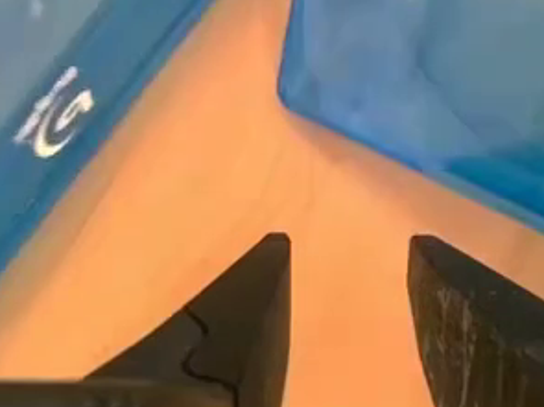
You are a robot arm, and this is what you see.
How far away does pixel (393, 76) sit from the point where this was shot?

Somewhere near 14.8 cm.

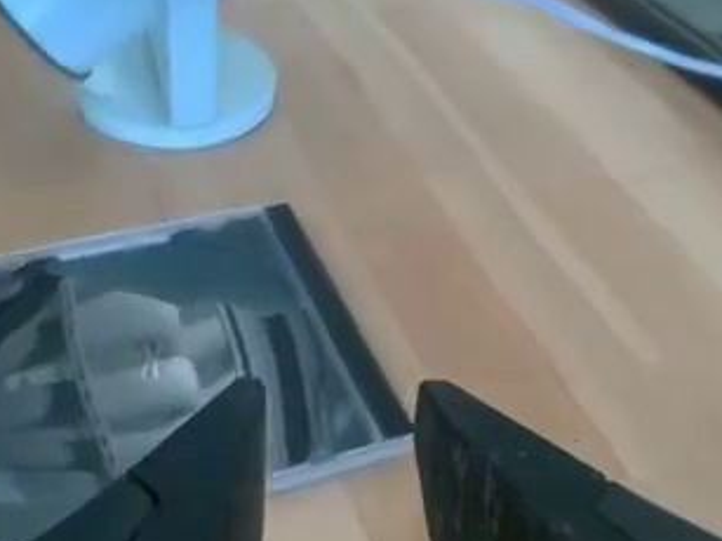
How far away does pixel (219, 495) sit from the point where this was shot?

Somewhere near 7.2 cm.

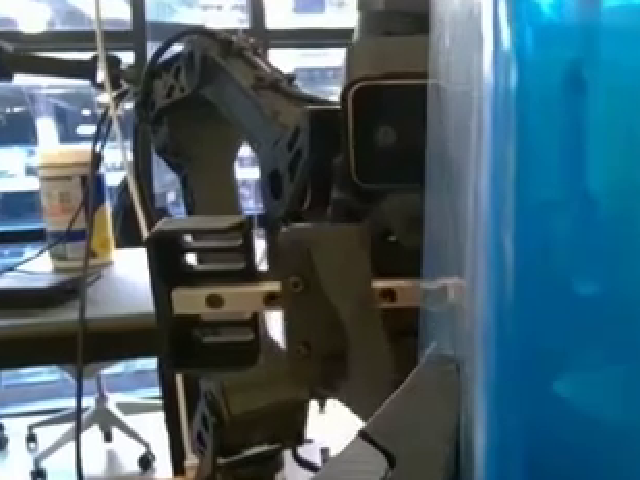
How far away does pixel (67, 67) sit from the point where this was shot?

Somewhere near 106.1 cm.

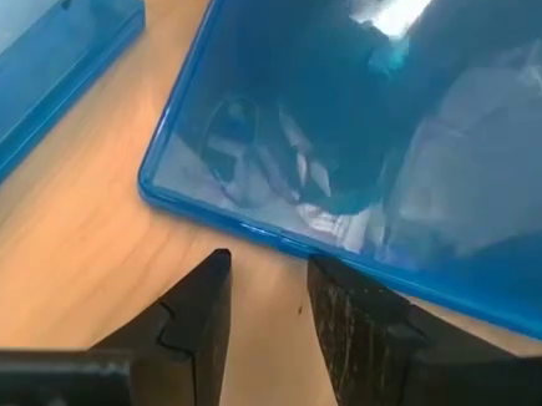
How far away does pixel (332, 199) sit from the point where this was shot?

Somewhere near 12.1 cm.

